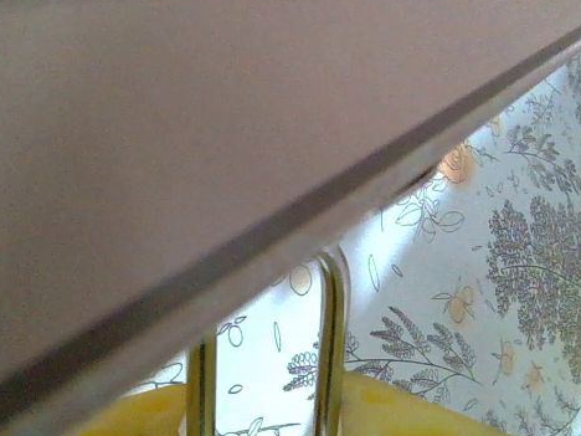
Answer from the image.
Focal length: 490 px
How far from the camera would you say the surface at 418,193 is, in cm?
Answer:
19.5 cm.
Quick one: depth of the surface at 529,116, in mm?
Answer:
283 mm.
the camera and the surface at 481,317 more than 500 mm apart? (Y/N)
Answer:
N.
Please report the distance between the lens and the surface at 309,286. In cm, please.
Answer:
14.7 cm.
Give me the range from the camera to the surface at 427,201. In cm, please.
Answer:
19.8 cm.
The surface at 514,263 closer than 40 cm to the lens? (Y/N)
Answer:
Y.
